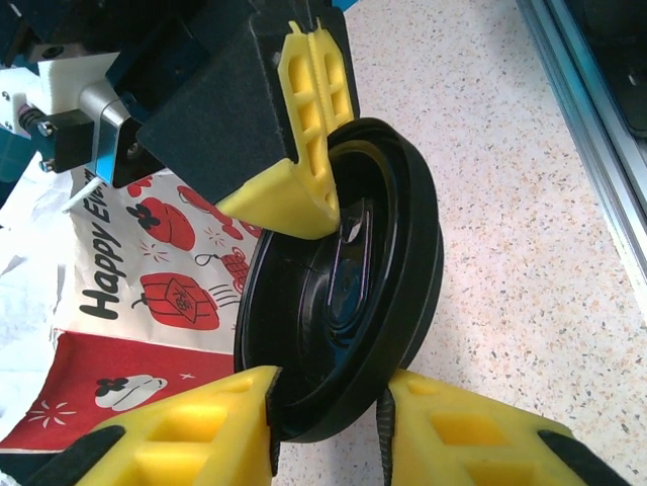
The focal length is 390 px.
Q: Is the distance from the camera to the surface at (576, 348) smaller than the distance from the camera to the surface at (516, 124)? (yes/no)
A: Yes
Q: Is the distance from the camera to the surface at (3, 278) smaller than the distance from the camera to the surface at (2, 362)? (yes/no)
A: No
Q: Is the distance from the camera to the surface at (353, 183) smaller than the distance from the camera to the surface at (242, 244)? (yes/no)
A: Yes
